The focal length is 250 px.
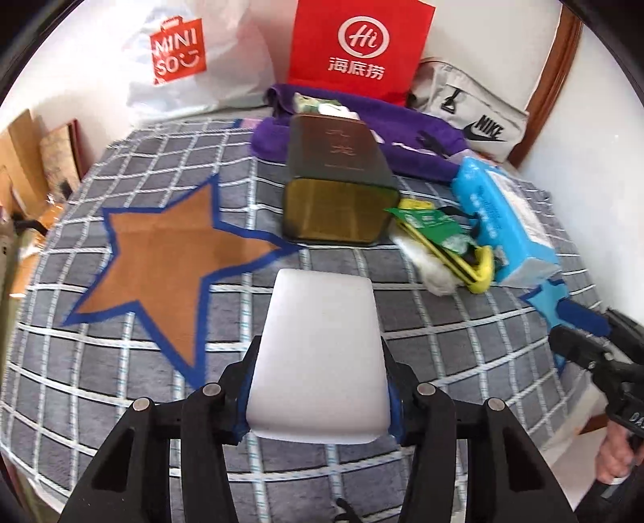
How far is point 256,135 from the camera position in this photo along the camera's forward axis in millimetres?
223

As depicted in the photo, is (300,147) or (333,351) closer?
(333,351)

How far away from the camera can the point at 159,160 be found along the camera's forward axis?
0.223 meters

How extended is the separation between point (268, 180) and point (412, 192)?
6.25 inches

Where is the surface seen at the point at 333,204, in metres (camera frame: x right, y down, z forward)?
(0.010, -0.051, 0.160)

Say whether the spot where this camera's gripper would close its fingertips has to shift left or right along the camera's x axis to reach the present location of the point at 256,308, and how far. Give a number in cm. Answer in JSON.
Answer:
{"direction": "left", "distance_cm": 3.9}

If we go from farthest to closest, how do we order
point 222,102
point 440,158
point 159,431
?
point 222,102
point 440,158
point 159,431

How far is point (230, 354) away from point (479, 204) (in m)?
0.284

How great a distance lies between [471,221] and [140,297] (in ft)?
1.076

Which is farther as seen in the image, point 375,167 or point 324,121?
point 324,121

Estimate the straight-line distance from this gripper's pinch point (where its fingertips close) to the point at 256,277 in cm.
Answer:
6.6

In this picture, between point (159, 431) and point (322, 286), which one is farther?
point (322, 286)

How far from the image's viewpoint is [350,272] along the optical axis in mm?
181

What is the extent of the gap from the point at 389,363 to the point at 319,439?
4.2 cm

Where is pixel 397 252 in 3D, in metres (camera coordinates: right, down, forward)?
(0.067, -0.023, 0.201)

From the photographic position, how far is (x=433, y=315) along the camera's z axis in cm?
17.4

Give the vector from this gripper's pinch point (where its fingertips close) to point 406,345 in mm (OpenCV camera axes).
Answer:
(61, 10, 26)

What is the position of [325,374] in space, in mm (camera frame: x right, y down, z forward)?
(3, 35, 87)

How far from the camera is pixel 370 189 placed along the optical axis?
14.9 centimetres

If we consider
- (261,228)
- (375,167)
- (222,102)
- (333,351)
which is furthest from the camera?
(222,102)

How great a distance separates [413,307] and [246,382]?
13.5 cm

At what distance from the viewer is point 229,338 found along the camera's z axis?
0.140 meters

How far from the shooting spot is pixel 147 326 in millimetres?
132

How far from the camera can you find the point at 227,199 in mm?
201

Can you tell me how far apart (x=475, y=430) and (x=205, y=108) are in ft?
1.455

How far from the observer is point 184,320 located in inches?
5.52

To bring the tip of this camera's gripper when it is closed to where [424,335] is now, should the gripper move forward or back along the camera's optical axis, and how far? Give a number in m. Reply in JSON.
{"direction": "forward", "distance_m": 0.033}
